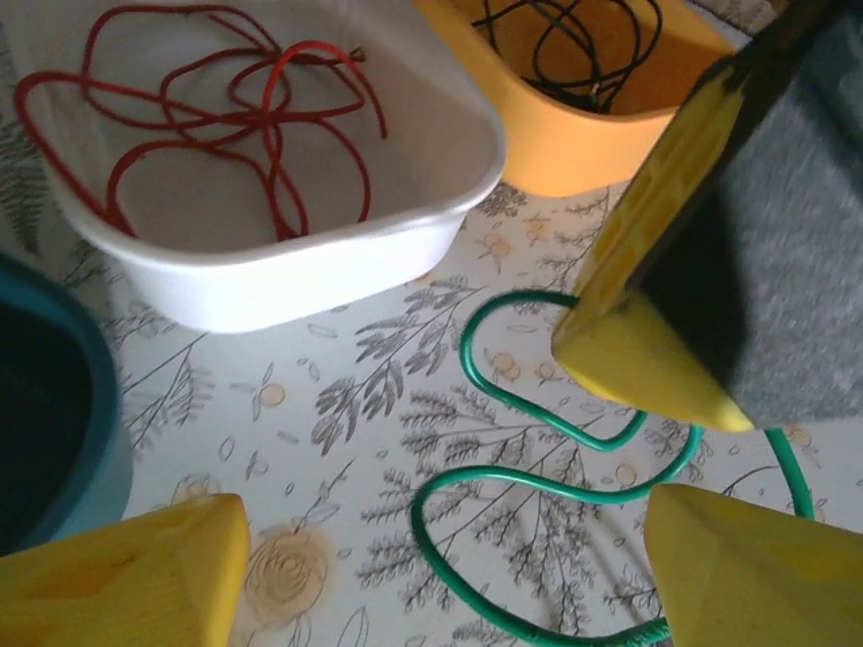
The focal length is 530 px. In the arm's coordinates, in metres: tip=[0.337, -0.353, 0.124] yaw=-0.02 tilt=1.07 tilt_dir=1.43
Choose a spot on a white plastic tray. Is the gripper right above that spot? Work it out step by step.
White plastic tray: at (208, 262)
Going straight down, the gripper lands at: (382, 596)
Error right in the picture ≈ -0.064 m
Error up in the picture ≈ 0.078 m
Picture right, in the arm's axes = (cos(yaw), sin(yaw)) = (cos(-0.02), sin(-0.02)) = (1.000, -0.020)
Picture up, in the arm's axes = (-sin(yaw), cos(yaw)) = (0.020, 1.000)
Move = error right × picture right + error up × picture up = -0.064 × (1.000, -0.020) + 0.078 × (0.020, 1.000) = (-0.062, 0.079) m
New position = tip + move = (0.337, -0.353) + (-0.062, 0.079) = (0.275, -0.274) m
Distance to move = √((-0.062)² + 0.079²) = 0.100 m
Lined up (within 0.02 m)? 0.100 ≥ 0.02, so no
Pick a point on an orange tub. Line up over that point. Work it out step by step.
Orange tub: at (568, 151)
Going straight down, the gripper lands at: (382, 596)
Error right in the picture ≈ 0.072 m
Error up in the picture ≈ 0.183 m
Picture right, in the arm's axes = (cos(yaw), sin(yaw)) = (cos(-0.02), sin(-0.02)) = (1.000, -0.020)
Picture up, in the arm's axes = (-sin(yaw), cos(yaw)) = (0.020, 1.000)
Move = error right × picture right + error up × picture up = 0.072 × (1.000, -0.020) + 0.183 × (0.020, 1.000) = (0.076, 0.182) m
New position = tip + move = (0.337, -0.353) + (0.076, 0.182) = (0.413, -0.171) m
Distance to move = √(0.076² + 0.182²) = 0.197 m
Lined up already (within 0.02 m)? 0.197 ≥ 0.02, so no
